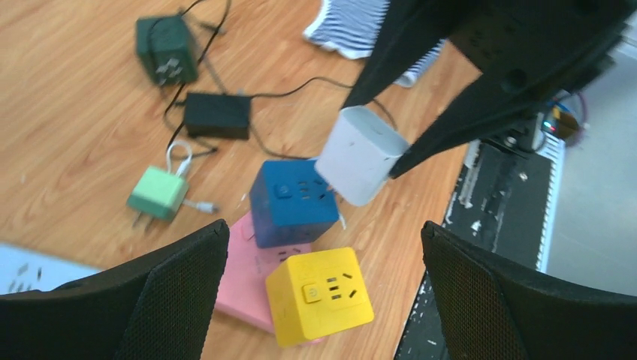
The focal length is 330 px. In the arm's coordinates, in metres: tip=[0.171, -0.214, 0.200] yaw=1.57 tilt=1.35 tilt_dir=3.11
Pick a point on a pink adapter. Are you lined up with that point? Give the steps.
Pink adapter: at (253, 262)
Spot straight below the gripper: (304, 269)
Error right in the image: about -0.042 m
Error up in the image: about 0.016 m
Image right, in the arm's axes = (cos(yaw), sin(yaw)) = (cos(1.57), sin(1.57)) = (0.001, 1.000)
Image up, in the arm's axes = (-sin(yaw), cos(yaw)) = (-1.000, 0.001)
Move = error right * image right + error up * image up = -0.042 * (0.001, 1.000) + 0.016 * (-1.000, 0.001) = (-0.016, -0.042) m
Target = tip + move = (0.171, -0.214) + (-0.016, -0.042) = (0.155, -0.256) m
Length of the move = sqrt((-0.016)^2 + (-0.042)^2) = 0.045 m
Lined up (within 0.02 m)? 0.045 >= 0.02, so no
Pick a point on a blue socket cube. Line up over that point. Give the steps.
Blue socket cube: at (293, 202)
Spot straight below the gripper: (304, 269)
Error right in the image: about -0.012 m
Error up in the image: about 0.053 m
Image right, in the arm's axes = (cos(yaw), sin(yaw)) = (cos(1.57), sin(1.57)) = (0.001, 1.000)
Image up, in the arm's axes = (-sin(yaw), cos(yaw)) = (-1.000, 0.001)
Move = error right * image right + error up * image up = -0.012 * (0.001, 1.000) + 0.053 * (-1.000, 0.001) = (-0.053, -0.012) m
Target = tip + move = (0.171, -0.214) + (-0.053, -0.012) = (0.118, -0.226) m
Length of the move = sqrt((-0.053)^2 + (-0.012)^2) = 0.054 m
Lined up already (within 0.02 m)? 0.054 >= 0.02, so no
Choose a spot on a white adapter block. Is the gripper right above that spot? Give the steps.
White adapter block: at (363, 149)
Spot straight below the gripper: (304, 269)
Error right in the image: about 0.021 m
Error up in the image: about 0.044 m
Image right, in the arm's axes = (cos(yaw), sin(yaw)) = (cos(1.57), sin(1.57)) = (0.001, 1.000)
Image up, in the arm's axes = (-sin(yaw), cos(yaw)) = (-1.000, 0.001)
Move = error right * image right + error up * image up = 0.021 * (0.001, 1.000) + 0.044 * (-1.000, 0.001) = (-0.044, 0.021) m
Target = tip + move = (0.171, -0.214) + (-0.044, 0.021) = (0.127, -0.193) m
Length of the move = sqrt((-0.044)^2 + 0.021^2) = 0.049 m
Lined up (within 0.02 m)? 0.049 >= 0.02, so no
